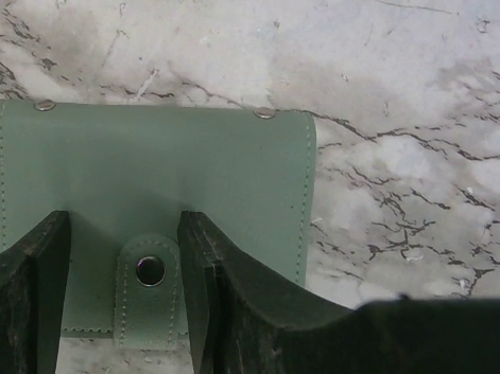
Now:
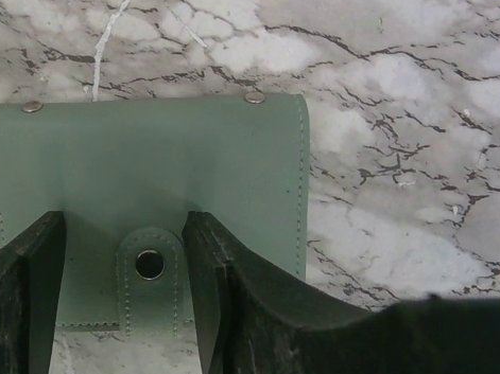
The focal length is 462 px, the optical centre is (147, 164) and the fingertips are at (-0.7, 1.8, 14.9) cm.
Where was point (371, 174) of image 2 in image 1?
[379, 249]
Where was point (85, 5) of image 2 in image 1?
[104, 90]
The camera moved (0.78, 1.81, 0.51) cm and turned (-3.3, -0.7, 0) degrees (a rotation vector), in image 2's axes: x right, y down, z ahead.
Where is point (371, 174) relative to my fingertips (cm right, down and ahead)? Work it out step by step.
Same point in image 1: (379, 249)
Lens distortion: small
With the camera's turn undone = (379, 249) rotated by (3.3, 0.7, 0) degrees = (384, 222)
Parallax in y = 222 - 174 = 48 px
Pixels from centre = 222 - 164 = 58 px
Depth = (focal length * move down - pixels from centre * move ahead) / parallax = (462 * 1.81 - 58 * 0.51) / 48 = (836.22 - 29.58) / 48 = 806.64 / 48 = 16.8 cm
Right of the camera = (x - centre x) * depth / focal length = (371 - 147) * 16.8 / 462 = 8.1 cm
Down from the camera = (y - centre y) * depth / focal length = (174 - 164) * 16.8 / 462 = 0.4 cm
From the fingertips = (right, down, depth) - fingertips = (8.1, 0.4, 16.8) - (-0.7, 1.8, 14.9) = (8.8, -1.4, 1.9) cm
Is that point where the fingertips would close? no
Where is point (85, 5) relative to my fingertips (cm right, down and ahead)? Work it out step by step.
Same point in image 1: (104, 90)
Lens distortion: small
With the camera's turn undone = (104, 90) rotated by (3.3, 0.7, 0) degrees = (109, 63)
Parallax in y = 63 - 5 = 58 px
Pixels from centre = 63 - 164 = -101 px
Depth = (focal length * move down - pixels from centre * move ahead) / parallax = (462 * 1.81 - (-101) * 0.51) / 58 = (836.22 - (-51.51)) / 58 = 887.73 / 58 = 15.3 cm
Right of the camera = (x - centre x) * depth / focal length = (85 - 147) * 15.3 / 462 = -2.1 cm
Down from the camera = (y - centre y) * depth / focal length = (5 - 164) * 15.3 / 462 = -5.3 cm
From the fingertips = (right, down, depth) - fingertips = (-2.1, -5.3, 15.3) - (-0.7, 1.8, 14.9) = (-1.4, -7.1, 0.4) cm
Is that point where the fingertips would close? no
